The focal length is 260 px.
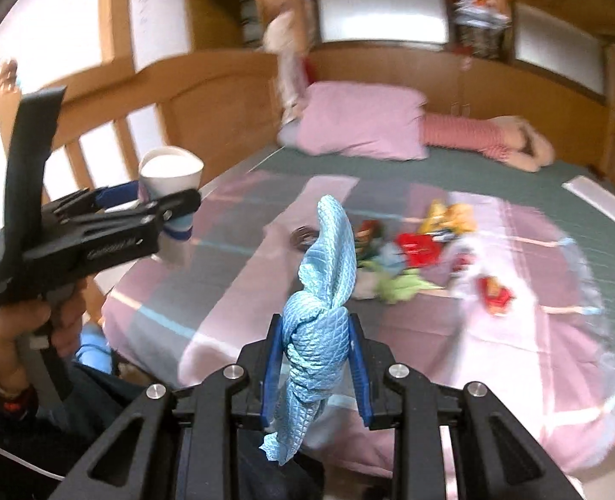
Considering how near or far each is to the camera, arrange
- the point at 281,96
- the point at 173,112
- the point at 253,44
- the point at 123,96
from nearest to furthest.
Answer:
the point at 123,96 < the point at 173,112 < the point at 281,96 < the point at 253,44

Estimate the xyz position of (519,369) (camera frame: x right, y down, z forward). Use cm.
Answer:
(28.5, 16.0, 24.2)

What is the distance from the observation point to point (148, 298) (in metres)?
0.438

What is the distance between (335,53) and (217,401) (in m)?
1.623

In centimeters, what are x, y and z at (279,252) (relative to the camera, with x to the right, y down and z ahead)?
(-5.4, 0.4, 50.4)

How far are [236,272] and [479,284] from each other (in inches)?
16.52

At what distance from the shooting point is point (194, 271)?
489 mm

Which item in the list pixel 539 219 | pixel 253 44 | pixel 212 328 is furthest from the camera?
pixel 253 44

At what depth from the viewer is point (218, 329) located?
37.2 centimetres

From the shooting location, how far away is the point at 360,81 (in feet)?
4.059

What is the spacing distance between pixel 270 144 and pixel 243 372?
3.805 feet

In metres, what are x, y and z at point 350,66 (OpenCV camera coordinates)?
(0.232, -1.030, 1.204)

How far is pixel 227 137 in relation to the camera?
2.754ft

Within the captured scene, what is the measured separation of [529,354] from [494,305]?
9.7cm

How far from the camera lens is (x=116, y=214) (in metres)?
0.114

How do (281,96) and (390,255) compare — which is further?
(281,96)

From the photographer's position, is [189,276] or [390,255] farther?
[189,276]

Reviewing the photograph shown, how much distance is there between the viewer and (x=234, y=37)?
2.064 meters

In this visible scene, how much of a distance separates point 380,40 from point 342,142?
34.03 inches

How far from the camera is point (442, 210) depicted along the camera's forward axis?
0.488 m

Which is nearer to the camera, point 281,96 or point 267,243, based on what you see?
point 267,243

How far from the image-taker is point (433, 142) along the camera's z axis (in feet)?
3.155

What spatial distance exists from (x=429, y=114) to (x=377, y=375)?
122.9 cm
